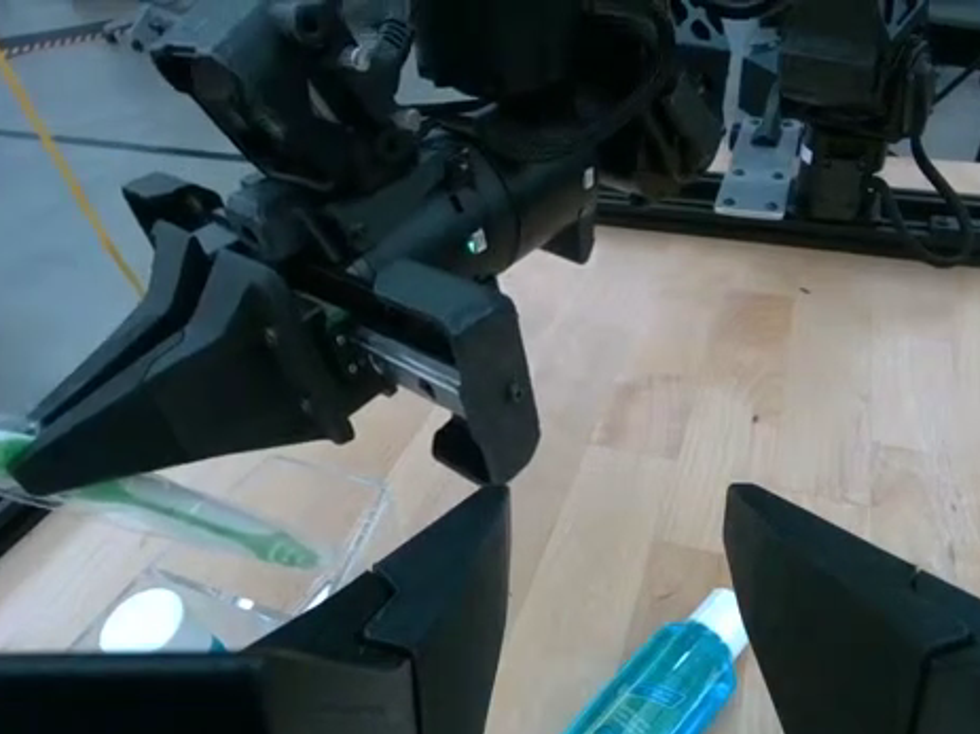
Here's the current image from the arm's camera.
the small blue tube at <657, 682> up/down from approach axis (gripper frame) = 13 cm down
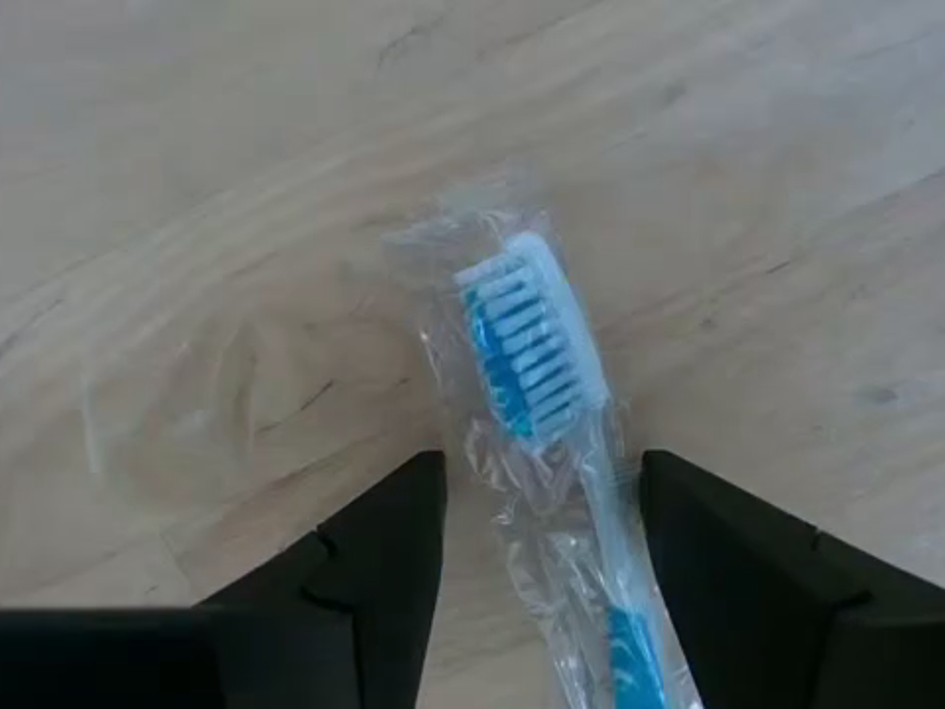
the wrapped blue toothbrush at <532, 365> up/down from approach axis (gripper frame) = 2 cm up
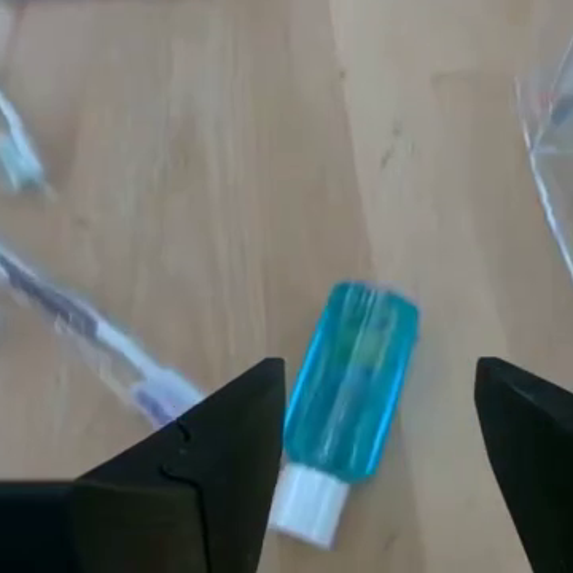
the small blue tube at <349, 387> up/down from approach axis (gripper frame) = 4 cm down
